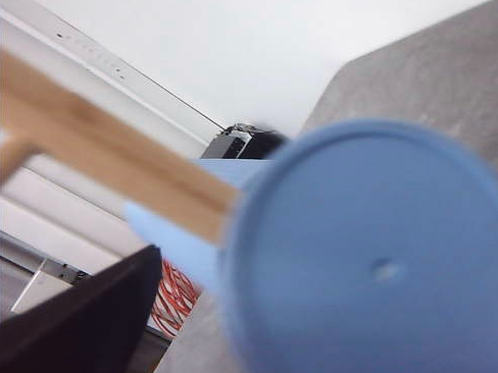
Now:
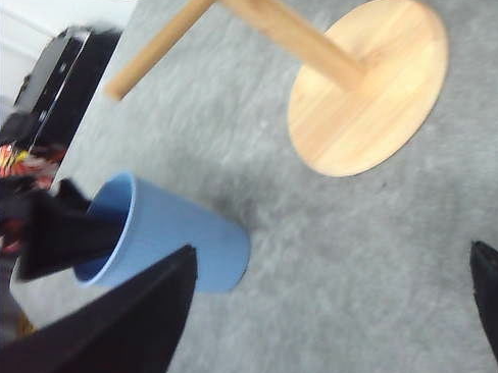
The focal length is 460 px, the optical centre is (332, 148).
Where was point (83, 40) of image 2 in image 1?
[246, 140]
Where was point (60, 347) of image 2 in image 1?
on the gripper
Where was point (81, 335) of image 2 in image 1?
on the gripper
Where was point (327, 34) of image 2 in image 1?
out of view
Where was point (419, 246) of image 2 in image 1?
out of view
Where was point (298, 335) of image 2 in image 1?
out of view
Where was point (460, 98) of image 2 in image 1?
out of view
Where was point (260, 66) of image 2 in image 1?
hidden
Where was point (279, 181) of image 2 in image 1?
out of view
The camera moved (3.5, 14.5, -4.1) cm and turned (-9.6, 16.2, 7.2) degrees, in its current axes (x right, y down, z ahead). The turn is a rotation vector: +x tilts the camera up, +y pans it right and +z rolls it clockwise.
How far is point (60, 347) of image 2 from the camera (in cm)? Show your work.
Match in image 1: it moves with the camera, so can't triangulate
Depth ≈ 7.6 cm
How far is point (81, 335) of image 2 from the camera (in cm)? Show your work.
Match in image 1: it moves with the camera, so can't triangulate
Depth ≈ 7.9 cm
